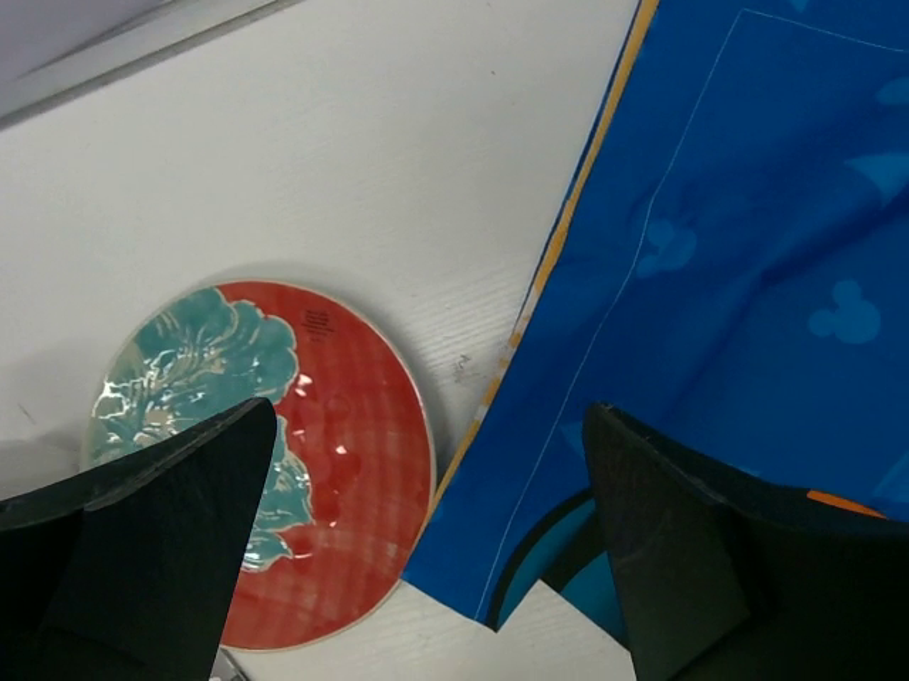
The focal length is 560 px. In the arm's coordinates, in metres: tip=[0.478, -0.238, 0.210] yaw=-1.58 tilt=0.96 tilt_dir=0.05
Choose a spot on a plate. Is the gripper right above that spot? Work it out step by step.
Plate: pixel (355, 468)
Where the gripper would land: (465, 400)
Offset right in the picture: about -0.065 m
Offset up in the picture: about -0.040 m
Picture right, in the arm's axes = (cos(yaw), sin(yaw)) = (cos(-1.58), sin(-1.58)) = (-0.009, -1.000)
Picture up, in the arm's axes = (-sin(yaw), cos(yaw)) = (1.000, -0.009)
Move = offset right * picture right + offset up * picture up = -0.065 * (-0.009, -1.000) + (-0.040) * (1.000, -0.009) = (-0.039, 0.065) m
New position = tip + move = (0.478, -0.238) + (-0.039, 0.065) = (0.439, -0.173) m
Distance to move = sqrt((-0.039)^2 + 0.065^2) = 0.076 m
Lined up (within 0.02 m)? 0.076 >= 0.02, so no
